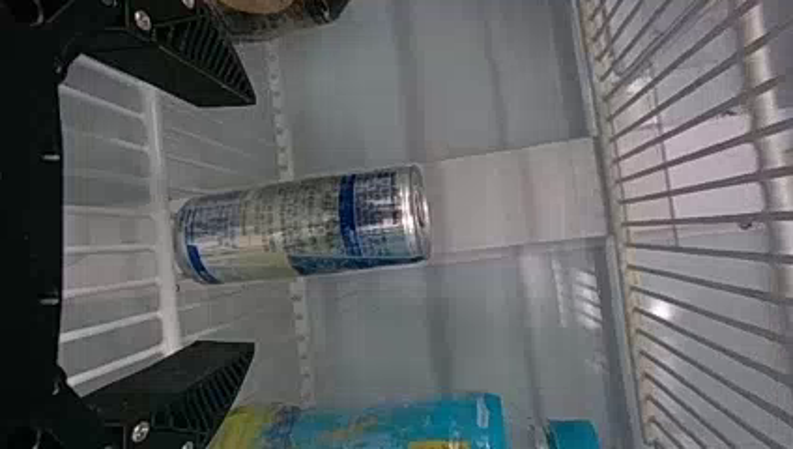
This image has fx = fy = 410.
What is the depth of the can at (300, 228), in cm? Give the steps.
Real size ≈ 4.9 cm
Endpoints: (295, 181), (306, 273)
Apparent size = √((306 - 295)² + (273 - 181)²) = 93 px
Depth = focal length × real size / apparent size = 410 × 4.9 / 93 = 21.6 cm
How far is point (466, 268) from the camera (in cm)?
37.5
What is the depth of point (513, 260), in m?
0.37
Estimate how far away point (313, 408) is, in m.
0.23
